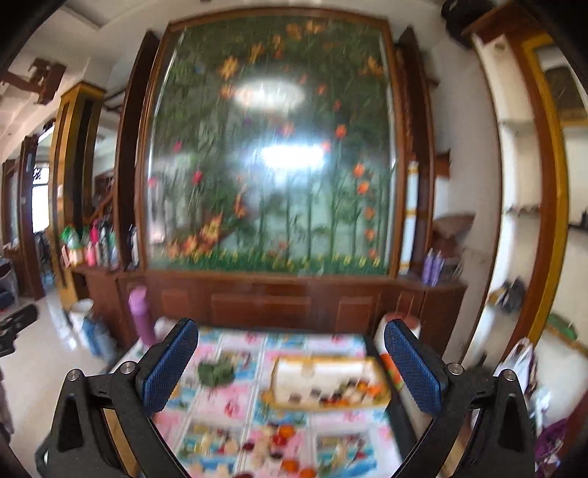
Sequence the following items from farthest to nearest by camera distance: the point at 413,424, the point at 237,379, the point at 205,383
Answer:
the point at 237,379 → the point at 205,383 → the point at 413,424

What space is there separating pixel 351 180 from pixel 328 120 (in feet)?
1.38

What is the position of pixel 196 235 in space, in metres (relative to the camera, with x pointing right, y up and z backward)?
(-0.627, 0.124, -1.407)

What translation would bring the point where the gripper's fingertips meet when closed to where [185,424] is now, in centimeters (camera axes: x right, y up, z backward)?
(-24.6, -35.7, -23.9)

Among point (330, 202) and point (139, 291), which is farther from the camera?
point (330, 202)

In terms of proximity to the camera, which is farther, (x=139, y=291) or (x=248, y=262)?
(x=248, y=262)

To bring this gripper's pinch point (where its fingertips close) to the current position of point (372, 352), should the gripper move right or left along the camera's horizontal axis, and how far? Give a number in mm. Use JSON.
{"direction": "right", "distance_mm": 262}

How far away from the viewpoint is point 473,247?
1220 millimetres

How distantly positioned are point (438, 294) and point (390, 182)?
828 millimetres

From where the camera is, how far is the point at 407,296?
4.469 ft

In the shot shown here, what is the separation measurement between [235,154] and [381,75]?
1198 mm

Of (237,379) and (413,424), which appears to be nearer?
(413,424)

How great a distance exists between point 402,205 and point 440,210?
1.698ft

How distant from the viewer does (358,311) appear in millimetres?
1468

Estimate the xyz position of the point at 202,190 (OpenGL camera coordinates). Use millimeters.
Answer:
(-572, 408, -1343)

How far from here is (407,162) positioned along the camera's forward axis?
50.19 inches

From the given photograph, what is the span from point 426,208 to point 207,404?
163.1 cm

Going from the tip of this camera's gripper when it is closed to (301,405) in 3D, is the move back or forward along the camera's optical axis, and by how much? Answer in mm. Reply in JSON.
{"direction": "forward", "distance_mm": 295}

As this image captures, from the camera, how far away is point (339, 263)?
1477 mm

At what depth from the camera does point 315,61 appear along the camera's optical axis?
1.12m

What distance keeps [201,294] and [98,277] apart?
0.89 metres

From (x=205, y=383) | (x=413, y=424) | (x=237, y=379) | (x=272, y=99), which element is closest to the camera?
(x=413, y=424)

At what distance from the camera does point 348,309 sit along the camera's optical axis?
146.1 centimetres

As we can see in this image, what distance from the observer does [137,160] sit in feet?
4.08

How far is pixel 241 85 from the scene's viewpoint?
1165mm

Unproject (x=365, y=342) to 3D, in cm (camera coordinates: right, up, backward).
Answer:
(25.5, -30.1, -69.6)

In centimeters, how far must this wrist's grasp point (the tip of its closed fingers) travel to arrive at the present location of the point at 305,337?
65.5
